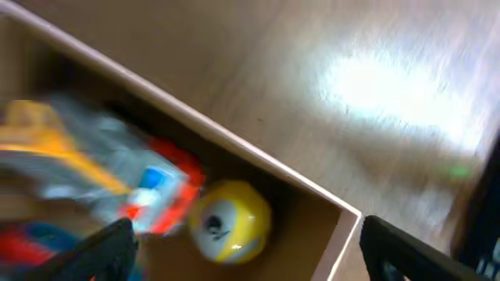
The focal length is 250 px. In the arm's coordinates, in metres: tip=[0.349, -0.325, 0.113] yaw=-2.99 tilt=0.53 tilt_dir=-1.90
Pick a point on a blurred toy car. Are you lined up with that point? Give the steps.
Blurred toy car: pixel (117, 176)
Spot straight below the gripper: (219, 193)
Offset right in the picture ≈ -0.054 m
Offset up in the picture ≈ 0.016 m
Picture right, in the arm's axes = (cos(yaw), sin(yaw)) = (cos(-2.99), sin(-2.99)) = (-0.989, -0.151)
Picture up, in the arm's axes = (-sin(yaw), cos(yaw)) = (0.151, -0.989)
Move = offset right × picture right + offset up × picture up = -0.054 × (-0.989, -0.151) + 0.016 × (0.151, -0.989) = (0.056, -0.008) m
Target = tip + move = (0.349, -0.325) + (0.056, -0.008) = (0.405, -0.333) m
Distance to move = √(0.056² + (-0.008)²) = 0.057 m
Lined up (within 0.02 m)? 0.057 ≥ 0.02, so no
